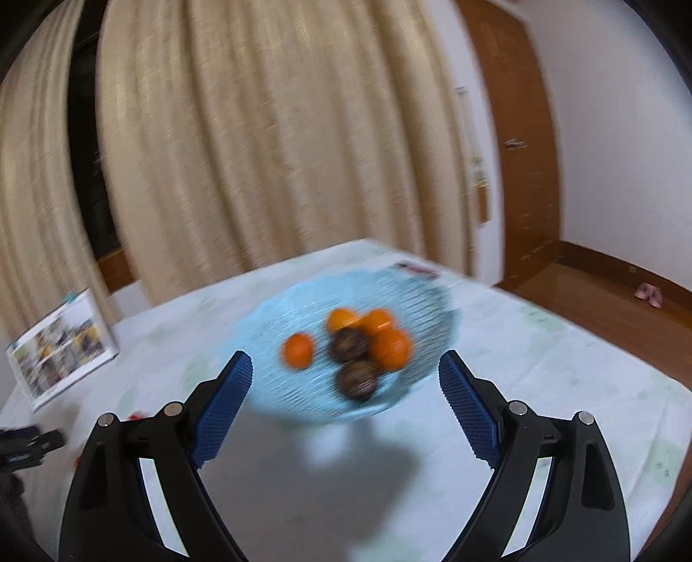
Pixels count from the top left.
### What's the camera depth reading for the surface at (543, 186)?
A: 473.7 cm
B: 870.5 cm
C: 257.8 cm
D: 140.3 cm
D

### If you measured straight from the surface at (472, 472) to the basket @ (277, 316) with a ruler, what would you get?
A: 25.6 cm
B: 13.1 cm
A

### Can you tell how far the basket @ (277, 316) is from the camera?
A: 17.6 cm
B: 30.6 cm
B

